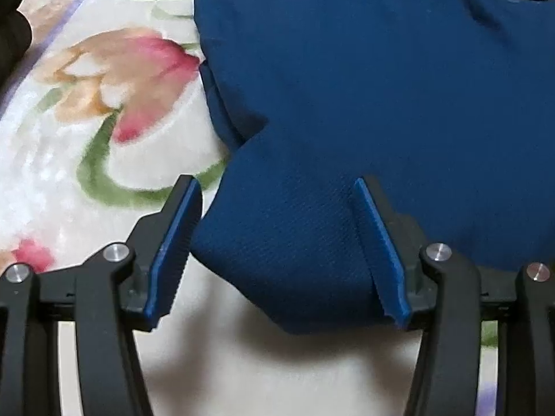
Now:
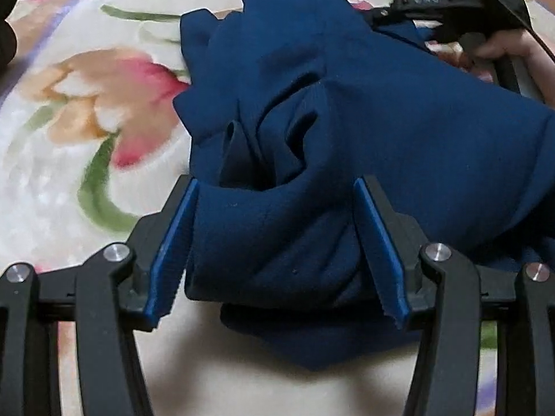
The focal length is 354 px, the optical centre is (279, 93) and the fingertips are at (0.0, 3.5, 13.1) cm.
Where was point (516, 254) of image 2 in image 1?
[549, 236]
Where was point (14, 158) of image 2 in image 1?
[22, 138]
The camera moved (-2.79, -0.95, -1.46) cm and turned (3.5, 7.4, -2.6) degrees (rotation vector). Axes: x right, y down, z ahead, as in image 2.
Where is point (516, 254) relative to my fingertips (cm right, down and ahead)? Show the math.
In image 1: (549, 236)
Lens distortion: too large to triangulate
Depth ≈ 14.5 cm
Right of the camera ≈ 12.8 cm
Down from the camera ≈ 8.7 cm
Offset = (right, down, depth) - fingertips = (12.8, 8.7, 14.5) - (0.0, 3.5, 13.1) = (12.8, 5.2, 1.4) cm
Would the fingertips close on that exact spot? no
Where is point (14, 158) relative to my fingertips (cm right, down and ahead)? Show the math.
In image 1: (22, 138)
Lens distortion: noticeable, but triangulation still works here
Without the rotation = (22, 138) rotated by (-3.5, -7.4, 2.6) degrees = (-61, 152)
Disparity in x = -61 - 14 = -75 px
Pixels from centre = -61 - 279 = -340 px
Depth = (focal length · move right - pixels from centre · move ahead) / disparity = (354 · (-2.79) - (-340) · (-1.46)) / (-75) = (-987.66 - 496.4) / (-75) = -1484.06 / (-75) = 19.8 cm
Right of the camera ≈ -19.0 cm
Down from the camera ≈ 4.6 cm
Offset = (right, down, depth) - fingertips = (-19.0, 4.6, 19.8) - (0.0, 3.5, 13.1) = (-19.0, 1.1, 6.7) cm
Would the fingertips close on that exact spot? no
